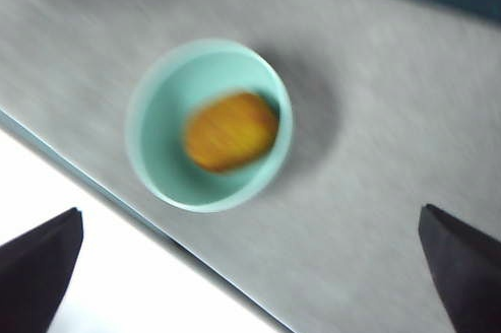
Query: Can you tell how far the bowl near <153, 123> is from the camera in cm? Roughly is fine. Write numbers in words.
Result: thirty-four centimetres
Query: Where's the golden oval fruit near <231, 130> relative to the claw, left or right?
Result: left
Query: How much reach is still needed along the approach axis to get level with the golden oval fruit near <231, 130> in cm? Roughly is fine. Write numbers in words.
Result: nineteen centimetres
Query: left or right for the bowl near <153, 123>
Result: left
